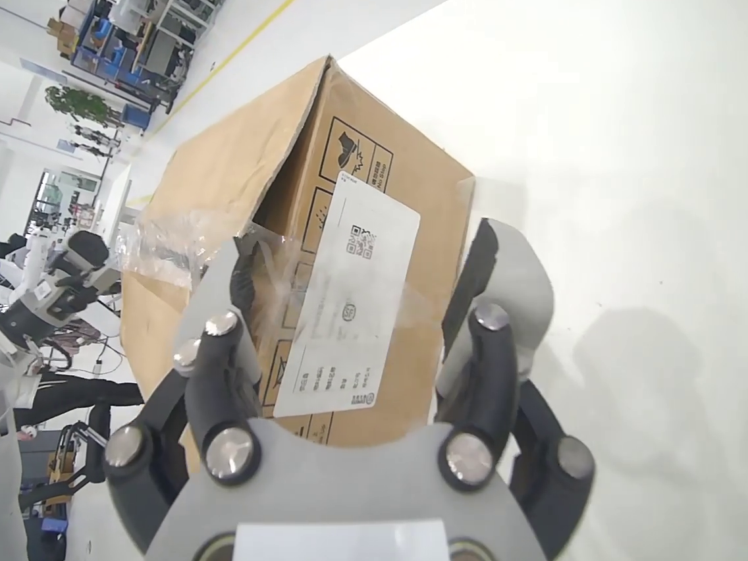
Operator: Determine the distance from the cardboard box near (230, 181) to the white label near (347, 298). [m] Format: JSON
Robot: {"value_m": 0.093}
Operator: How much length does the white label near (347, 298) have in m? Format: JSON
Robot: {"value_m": 0.132}
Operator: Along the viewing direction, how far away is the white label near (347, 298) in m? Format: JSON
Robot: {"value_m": 0.181}
